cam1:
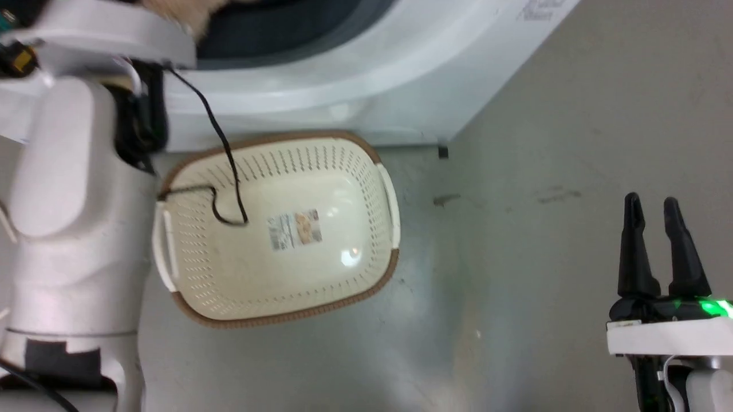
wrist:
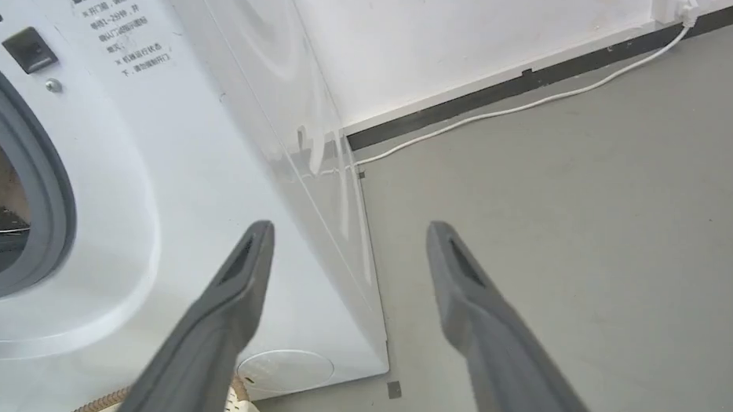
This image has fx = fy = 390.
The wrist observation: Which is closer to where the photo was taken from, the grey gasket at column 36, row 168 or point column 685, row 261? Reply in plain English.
That would be the grey gasket at column 36, row 168.
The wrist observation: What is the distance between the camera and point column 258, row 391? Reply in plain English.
Approximately 469 mm.
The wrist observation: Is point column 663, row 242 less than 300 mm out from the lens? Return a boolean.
False
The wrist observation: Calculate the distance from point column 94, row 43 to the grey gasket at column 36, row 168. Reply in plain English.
About 127 mm, straight-line.
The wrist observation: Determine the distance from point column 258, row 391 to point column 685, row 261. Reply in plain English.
I'd say 560 mm.
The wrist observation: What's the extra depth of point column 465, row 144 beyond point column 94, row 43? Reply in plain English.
Something like 595 mm.
